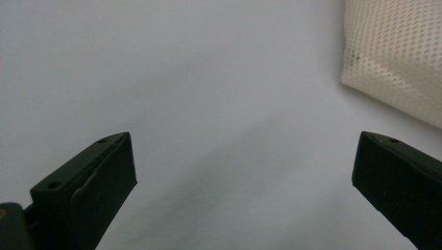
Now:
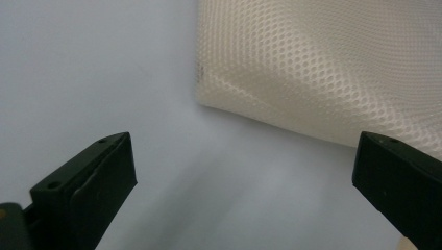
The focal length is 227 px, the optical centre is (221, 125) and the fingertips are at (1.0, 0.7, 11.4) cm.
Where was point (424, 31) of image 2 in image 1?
out of view
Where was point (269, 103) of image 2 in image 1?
[420, 92]
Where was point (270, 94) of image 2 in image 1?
[425, 83]
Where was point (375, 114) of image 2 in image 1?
out of view
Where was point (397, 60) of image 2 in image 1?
out of view
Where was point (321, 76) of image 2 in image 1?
out of view
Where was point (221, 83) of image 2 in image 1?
[376, 69]
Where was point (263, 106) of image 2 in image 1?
[412, 94]
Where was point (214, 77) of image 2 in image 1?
[370, 63]
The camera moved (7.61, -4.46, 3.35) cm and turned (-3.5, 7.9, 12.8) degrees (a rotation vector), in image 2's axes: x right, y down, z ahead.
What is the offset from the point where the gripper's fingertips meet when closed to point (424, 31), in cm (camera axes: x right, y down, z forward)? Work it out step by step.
Match in image 1: out of view, so can't triangulate
Depth ≈ 23.9 cm
Right of the camera ≈ 21.6 cm
Down from the camera ≈ -9.9 cm
Offset = (right, down, depth) − fingertips = (21.6, -9.9, 23.9) − (1.0, 0.7, 11.4) = (20.6, -10.6, 12.5) cm
Would the fingertips close on that exact spot? no
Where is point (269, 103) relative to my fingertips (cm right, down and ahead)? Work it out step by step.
Match in image 1: (420, 92)
Lens distortion: small
Without the rotation = (420, 92) rotated by (3.5, -7.9, -12.8) degrees = (361, 45)
Parallax in x = 361 − 269 = 92 px
Pixels from centre = 361 − 221 = 140 px
Depth = (focal length × move right − pixels from centre × move ahead) ÷ parallax = (227 × 7.61 − 140 × 3.35) ÷ 92 = (1727.47 − 469) ÷ 92 = 1258.47 ÷ 92 = 13.7 cm
Right of the camera = (x − centre x) × depth ÷ focal length = (269 − 221) × 13.7 ÷ 227 = 2.9 cm
Down from the camera = (y − centre y) × depth ÷ focal length = (103 − 125) × 13.7 ÷ 227 = -1.3 cm
Offset = (right, down, depth) − fingertips = (2.9, -1.3, 13.7) − (1.0, 0.7, 11.4) = (1.9, -2.0, 2.3) cm
Would the fingertips close on that exact spot? no
